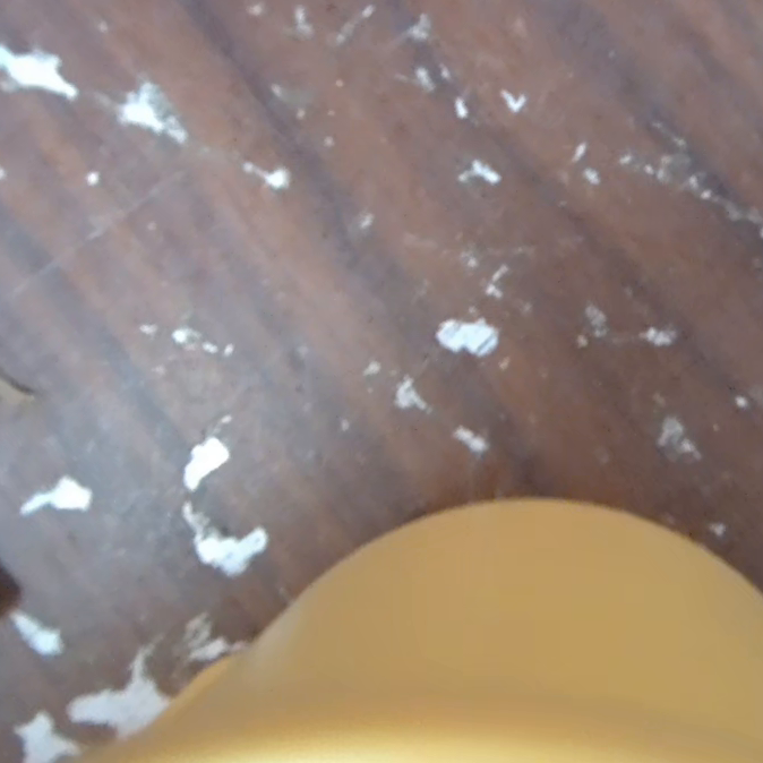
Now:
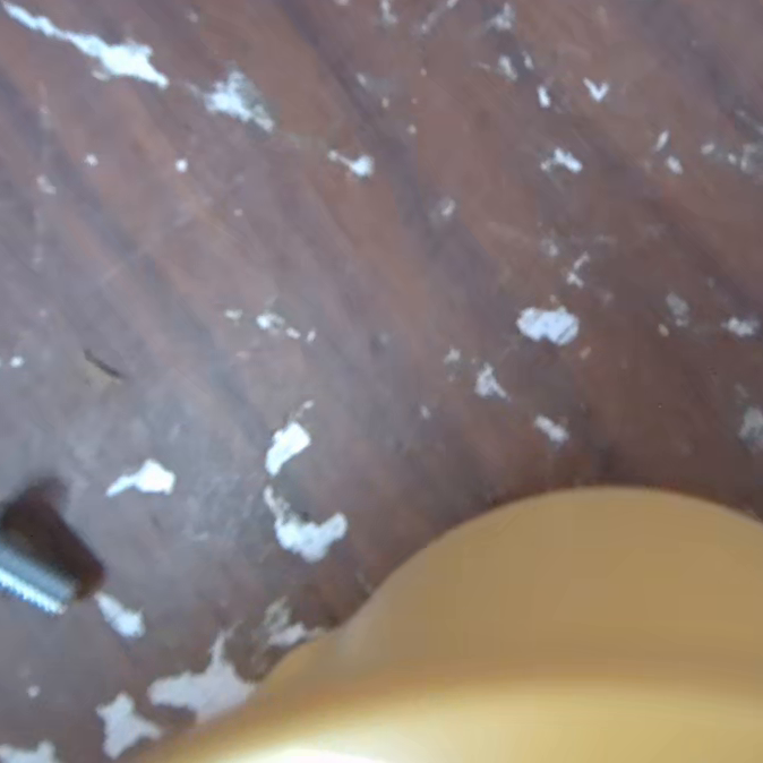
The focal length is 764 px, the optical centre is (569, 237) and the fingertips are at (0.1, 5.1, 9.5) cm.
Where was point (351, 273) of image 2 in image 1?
[268, 286]
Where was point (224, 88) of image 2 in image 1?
[136, 99]
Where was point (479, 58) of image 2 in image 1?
[396, 69]
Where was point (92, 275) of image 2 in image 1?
[1, 290]
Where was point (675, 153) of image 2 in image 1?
[592, 164]
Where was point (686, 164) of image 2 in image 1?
[603, 176]
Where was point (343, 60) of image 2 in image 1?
[257, 71]
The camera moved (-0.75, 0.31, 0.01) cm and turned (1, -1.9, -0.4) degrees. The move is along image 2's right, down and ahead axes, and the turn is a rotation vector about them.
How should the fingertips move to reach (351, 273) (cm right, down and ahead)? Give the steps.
In image 1: (268, 286)
Lens distortion: small
With the camera's turn undone = (268, 286) rotated by (-1, 1.9, 0.4) degrees = (296, 297)
Disparity in x = 296 - 351 = -55 px
Pixels from centre = 296 - 569 = -273 px
Depth = (focal length * move right - pixels from centre * move ahead) / disparity = (764 * (-0.75) - (-273) * 0.01) / (-55) = (-573 - (-2.73)) / (-55) = -570.27 / (-55) = 10.4 cm
Right of the camera = (x - centre x) * depth / focal length = (351 - 569) * 10.4 / 764 = -3.0 cm
Down from the camera = (y - centre y) * depth / focal length = (273 - 237) * 10.4 / 764 = 0.5 cm
From the fingertips = (right, down, depth) - fingertips = (-3.0, 0.5, 10.4) - (0.1, 5.1, 9.5) = (-3.1, -4.6, 0.9) cm
Between the fingers? no
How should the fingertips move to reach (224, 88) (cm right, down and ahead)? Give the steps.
In image 1: (136, 99)
Lens distortion: small
With the camera's turn undone = (136, 99) rotated by (-1, 1.9, 0.4) degrees = (171, 112)
Disparity in x = 171 - 224 = -53 px
Pixels from centre = 171 - 569 = -398 px
Depth = (focal length * move right - pixels from centre * move ahead) / disparity = (764 * (-0.75) - (-398) * 0.01) / (-53) = (-573 - (-3.98)) / (-53) = -569.02 / (-53) = 10.7 cm
Right of the camera: about -4.8 cm
Down from the camera: about -1.9 cm
From the fingertips = (right, down, depth) - fingertips = (-4.8, -1.9, 10.7) - (0.1, 5.1, 9.5) = (-4.9, -7.0, 1.2) cm
Between the fingers? no
